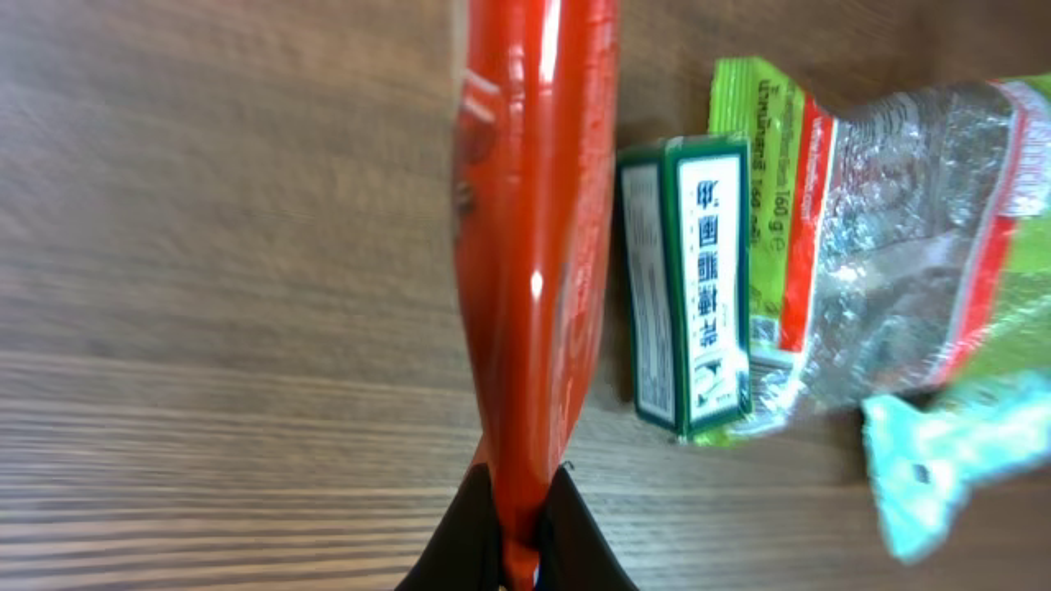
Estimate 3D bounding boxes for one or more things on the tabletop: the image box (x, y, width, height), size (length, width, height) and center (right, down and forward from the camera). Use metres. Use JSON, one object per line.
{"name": "green and white box", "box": [616, 136, 136, 302], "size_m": [0.092, 0.034, 0.029], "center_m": [0.051, -0.004, 0.179]}

